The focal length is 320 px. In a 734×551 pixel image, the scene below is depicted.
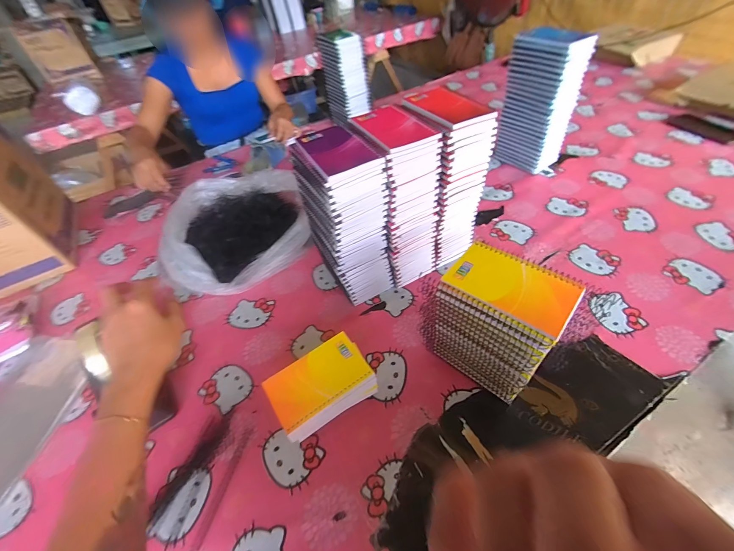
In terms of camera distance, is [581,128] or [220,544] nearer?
[220,544]

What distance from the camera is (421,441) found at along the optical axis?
44.0 cm

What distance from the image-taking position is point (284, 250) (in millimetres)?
656

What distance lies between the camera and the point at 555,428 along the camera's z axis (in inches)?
17.02

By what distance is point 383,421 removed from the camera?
1.526ft

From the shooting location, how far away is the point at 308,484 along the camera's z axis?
1.379 ft

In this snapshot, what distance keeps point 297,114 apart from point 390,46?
804mm

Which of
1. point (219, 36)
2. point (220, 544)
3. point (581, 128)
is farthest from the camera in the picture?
point (219, 36)

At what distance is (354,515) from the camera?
394 millimetres

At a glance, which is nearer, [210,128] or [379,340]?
[379,340]

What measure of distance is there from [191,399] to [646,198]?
3.382 ft

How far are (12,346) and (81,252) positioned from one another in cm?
27.3

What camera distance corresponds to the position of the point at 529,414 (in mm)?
452

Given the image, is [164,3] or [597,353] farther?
[164,3]

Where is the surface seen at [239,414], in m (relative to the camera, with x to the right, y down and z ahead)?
(-0.197, 0.215, 0.491)

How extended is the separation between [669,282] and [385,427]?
57.6cm

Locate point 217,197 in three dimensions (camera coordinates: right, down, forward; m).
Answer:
(-0.358, -0.187, 0.762)

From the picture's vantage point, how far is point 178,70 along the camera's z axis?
3.608ft

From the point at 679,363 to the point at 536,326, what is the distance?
0.348 m

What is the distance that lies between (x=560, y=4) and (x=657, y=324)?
1.909 meters

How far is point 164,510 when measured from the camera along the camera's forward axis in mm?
417

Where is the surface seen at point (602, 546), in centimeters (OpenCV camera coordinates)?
(5.0, 5.8, 6.8)

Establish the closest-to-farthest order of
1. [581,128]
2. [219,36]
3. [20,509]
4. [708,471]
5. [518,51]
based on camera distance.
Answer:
[20,509] → [518,51] → [581,128] → [219,36] → [708,471]
